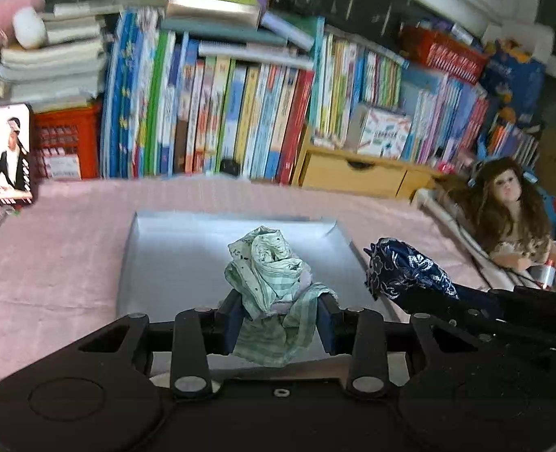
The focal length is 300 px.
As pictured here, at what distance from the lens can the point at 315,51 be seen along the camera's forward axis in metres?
0.478

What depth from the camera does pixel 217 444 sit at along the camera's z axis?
44 mm

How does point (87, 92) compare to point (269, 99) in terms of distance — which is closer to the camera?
point (87, 92)

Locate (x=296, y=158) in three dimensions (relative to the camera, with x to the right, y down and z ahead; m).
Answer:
(0.035, -0.129, 0.567)

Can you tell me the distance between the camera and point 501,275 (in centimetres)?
42.9

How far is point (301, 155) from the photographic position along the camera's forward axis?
55.8 centimetres

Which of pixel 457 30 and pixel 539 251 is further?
pixel 457 30

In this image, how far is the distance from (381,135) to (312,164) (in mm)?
161

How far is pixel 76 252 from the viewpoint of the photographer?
323mm

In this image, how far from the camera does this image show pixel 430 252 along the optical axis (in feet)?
1.665

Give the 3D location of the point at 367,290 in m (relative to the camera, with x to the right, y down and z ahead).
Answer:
(0.118, 0.085, 0.382)

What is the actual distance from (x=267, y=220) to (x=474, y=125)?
2.018ft

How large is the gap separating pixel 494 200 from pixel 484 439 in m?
0.599

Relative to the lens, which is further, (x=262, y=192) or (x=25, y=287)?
(x=262, y=192)

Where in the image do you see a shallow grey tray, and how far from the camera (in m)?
(169,251), 0.367 m

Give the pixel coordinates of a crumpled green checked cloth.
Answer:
(271, 272)

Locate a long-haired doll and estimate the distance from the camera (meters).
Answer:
(507,211), 0.461 meters

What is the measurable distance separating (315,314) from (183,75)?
0.457 metres

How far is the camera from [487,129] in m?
0.628

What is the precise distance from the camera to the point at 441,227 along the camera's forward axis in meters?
0.587

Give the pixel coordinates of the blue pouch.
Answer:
(405,272)
